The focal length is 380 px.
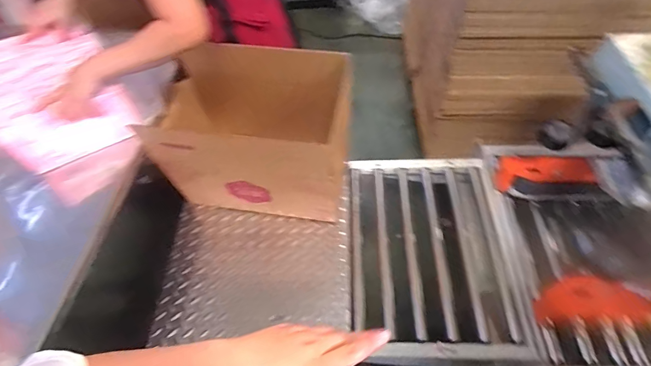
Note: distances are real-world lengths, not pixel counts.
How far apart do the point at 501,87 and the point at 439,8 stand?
38.1cm

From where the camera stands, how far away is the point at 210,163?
892mm

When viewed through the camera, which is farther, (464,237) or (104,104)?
(464,237)

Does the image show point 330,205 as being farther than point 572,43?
No

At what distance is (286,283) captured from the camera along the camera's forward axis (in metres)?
1.016

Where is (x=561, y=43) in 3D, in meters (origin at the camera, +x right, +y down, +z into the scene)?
(0.699, -0.413, 1.143)

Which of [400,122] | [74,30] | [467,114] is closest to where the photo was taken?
[74,30]

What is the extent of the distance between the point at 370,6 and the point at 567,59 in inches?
51.60

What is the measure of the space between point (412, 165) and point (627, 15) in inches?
27.26

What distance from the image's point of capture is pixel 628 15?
3.411ft

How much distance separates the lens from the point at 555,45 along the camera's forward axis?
114.8cm

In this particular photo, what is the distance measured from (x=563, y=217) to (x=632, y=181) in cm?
29.8

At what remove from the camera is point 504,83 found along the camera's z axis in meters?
1.281

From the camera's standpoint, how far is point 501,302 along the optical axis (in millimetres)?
982

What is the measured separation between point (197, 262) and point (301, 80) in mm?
558

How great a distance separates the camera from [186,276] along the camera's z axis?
3.354 feet

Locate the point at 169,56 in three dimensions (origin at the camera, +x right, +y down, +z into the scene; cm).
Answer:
(-31.6, -25.7, 78.0)

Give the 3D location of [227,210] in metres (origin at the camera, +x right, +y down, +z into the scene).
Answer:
(-0.290, 0.082, 1.141)

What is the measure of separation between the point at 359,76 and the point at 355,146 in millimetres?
575

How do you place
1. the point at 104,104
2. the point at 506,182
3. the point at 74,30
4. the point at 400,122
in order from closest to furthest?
the point at 104,104, the point at 74,30, the point at 506,182, the point at 400,122

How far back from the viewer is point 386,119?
6.296ft

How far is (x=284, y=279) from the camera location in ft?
3.340

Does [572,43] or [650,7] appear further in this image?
[572,43]
